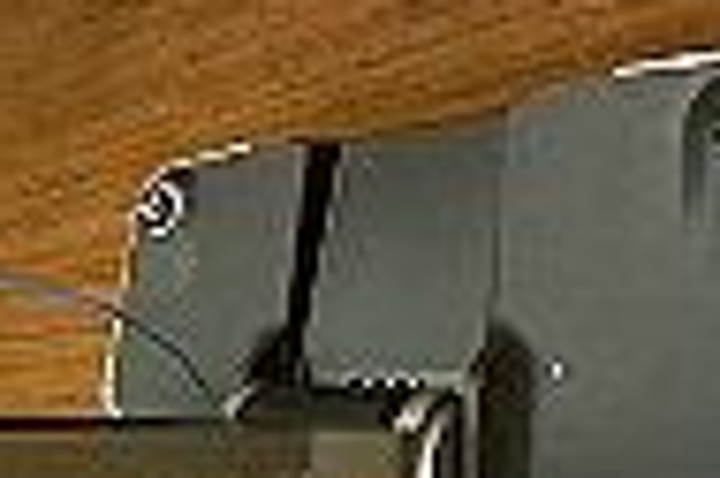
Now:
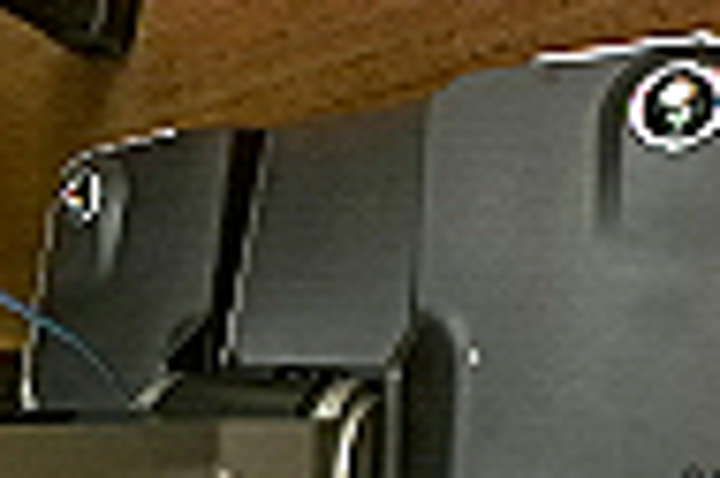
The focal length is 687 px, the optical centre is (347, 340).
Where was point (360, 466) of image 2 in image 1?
[442, 477]
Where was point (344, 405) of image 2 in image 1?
[427, 414]
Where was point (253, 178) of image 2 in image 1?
[329, 192]
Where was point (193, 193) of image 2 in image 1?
[270, 207]
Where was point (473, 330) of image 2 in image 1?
[554, 344]
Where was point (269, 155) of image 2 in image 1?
[344, 168]
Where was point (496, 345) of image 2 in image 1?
[578, 359]
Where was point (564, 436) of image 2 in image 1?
[648, 451]
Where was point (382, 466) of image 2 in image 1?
out of view
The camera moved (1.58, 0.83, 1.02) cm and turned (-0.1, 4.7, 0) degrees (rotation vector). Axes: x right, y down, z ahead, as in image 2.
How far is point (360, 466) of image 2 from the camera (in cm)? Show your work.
Same point in image 1: (442, 477)
Lens distortion: small
Without the rotation = (442, 477) rotated by (0.1, -4.7, 0) degrees = (385, 475)
Shift in x = 385 - 360 = 25 px
Pixels from centre = 385 - 347 = 38 px
Depth = (focal length * move right - pixels from centre * move ahead) / shift = (687 * 1.58 - 38 * 1.02) / 25 = (1085.46 - 38.76) / 25 = 1046.7 / 25 = 41.9 cm
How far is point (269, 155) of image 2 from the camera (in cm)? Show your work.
Same point in image 1: (344, 168)
Lens distortion: small
Without the rotation = (344, 168) rotated by (0.1, -4.7, 0) degrees = (287, 166)
Shift in x = 287 - 269 = 18 px
Pixels from centre = 287 - 347 = -60 px
Depth = (focal length * move right - pixels from centre * move ahead) / shift = (687 * 1.58 - (-60) * 1.02) / 18 = (1085.46 - (-61.2)) / 18 = 1146.66 / 18 = 63.7 cm
